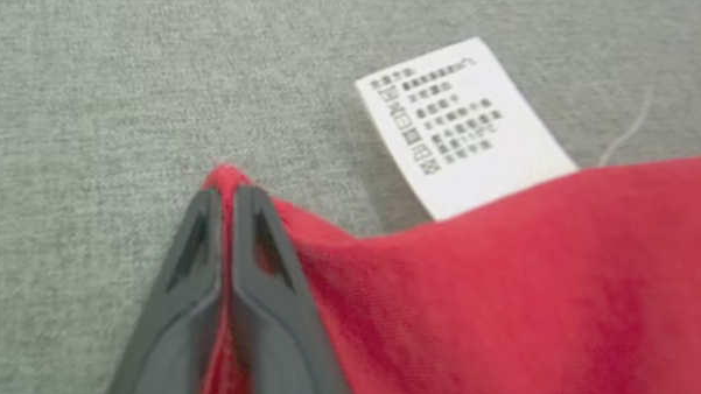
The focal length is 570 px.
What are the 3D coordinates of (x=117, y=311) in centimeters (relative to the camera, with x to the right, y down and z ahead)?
(-3.6, 1.8, 8.4)

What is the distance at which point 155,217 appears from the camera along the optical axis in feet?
0.313

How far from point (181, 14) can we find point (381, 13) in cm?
5.2

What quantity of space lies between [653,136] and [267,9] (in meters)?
0.093

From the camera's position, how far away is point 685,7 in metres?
0.190

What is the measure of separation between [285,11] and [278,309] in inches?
3.54

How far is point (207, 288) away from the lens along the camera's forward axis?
7.7 centimetres

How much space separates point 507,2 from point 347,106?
71 millimetres

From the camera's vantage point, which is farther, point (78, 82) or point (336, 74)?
point (336, 74)

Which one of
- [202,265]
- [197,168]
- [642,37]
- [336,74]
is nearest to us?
[202,265]

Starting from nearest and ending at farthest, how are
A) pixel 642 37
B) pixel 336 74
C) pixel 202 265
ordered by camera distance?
pixel 202 265 < pixel 336 74 < pixel 642 37

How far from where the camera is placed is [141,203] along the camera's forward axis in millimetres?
96

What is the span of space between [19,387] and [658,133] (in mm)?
141

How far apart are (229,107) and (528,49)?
3.21 inches

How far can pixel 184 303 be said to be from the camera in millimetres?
75

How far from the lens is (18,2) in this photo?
120 millimetres

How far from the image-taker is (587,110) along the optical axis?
14.4cm

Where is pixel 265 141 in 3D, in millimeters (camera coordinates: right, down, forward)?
(-17, -11, 112)

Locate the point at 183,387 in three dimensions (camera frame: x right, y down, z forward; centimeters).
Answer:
(-1.9, 2.2, 6.5)

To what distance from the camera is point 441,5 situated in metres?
0.159

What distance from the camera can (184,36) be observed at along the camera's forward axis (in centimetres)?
12.6

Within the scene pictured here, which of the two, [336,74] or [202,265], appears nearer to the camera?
[202,265]

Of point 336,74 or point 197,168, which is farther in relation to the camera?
point 336,74
